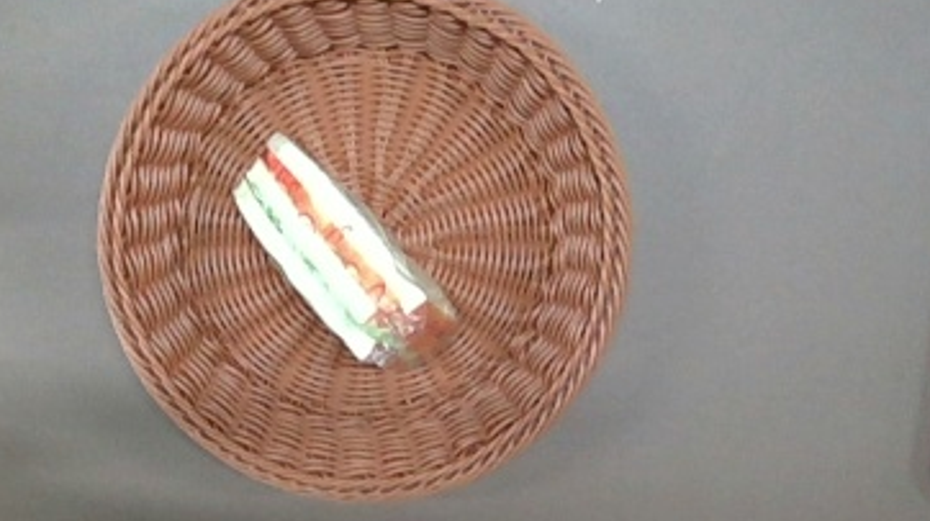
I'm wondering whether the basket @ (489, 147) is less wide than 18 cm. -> No
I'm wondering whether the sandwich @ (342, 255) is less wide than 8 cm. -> Yes
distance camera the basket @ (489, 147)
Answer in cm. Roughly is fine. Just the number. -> 58
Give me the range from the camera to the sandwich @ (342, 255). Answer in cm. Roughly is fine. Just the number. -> 51
